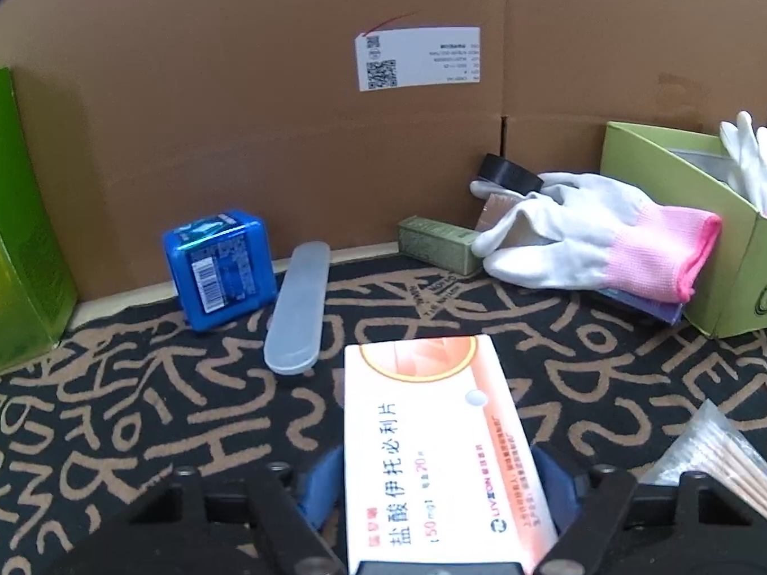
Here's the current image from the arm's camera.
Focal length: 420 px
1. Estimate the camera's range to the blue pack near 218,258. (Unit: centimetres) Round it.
Somewhere near 21 centimetres.
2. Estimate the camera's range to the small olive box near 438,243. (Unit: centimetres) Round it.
Somewhere near 27 centimetres.
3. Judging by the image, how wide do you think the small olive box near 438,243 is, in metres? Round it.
The small olive box near 438,243: about 0.03 metres.
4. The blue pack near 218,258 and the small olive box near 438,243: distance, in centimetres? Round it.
It comes to 14 centimetres.
